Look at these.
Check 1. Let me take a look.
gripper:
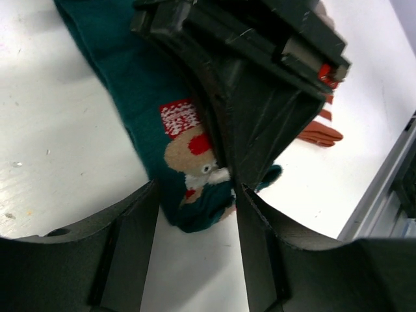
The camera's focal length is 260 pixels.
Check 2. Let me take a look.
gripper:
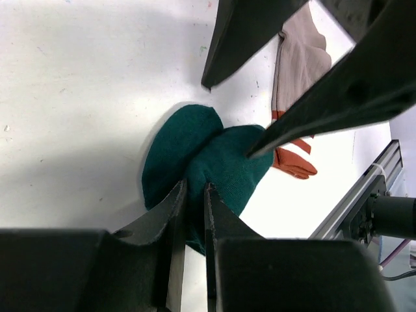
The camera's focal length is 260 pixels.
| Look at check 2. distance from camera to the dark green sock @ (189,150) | 16.8cm |
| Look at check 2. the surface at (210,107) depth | 19.6cm |
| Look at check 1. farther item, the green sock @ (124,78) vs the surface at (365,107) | the surface at (365,107) |
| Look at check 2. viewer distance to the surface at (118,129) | 14.7cm |
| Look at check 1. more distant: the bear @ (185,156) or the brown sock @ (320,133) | the brown sock |
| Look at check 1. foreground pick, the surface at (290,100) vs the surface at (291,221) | the surface at (291,221) |
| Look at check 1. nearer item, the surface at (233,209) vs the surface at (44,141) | the surface at (44,141) |
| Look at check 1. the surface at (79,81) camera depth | 14.6cm |
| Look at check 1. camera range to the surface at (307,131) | 23.5cm |
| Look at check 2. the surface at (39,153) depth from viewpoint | 12.1cm |
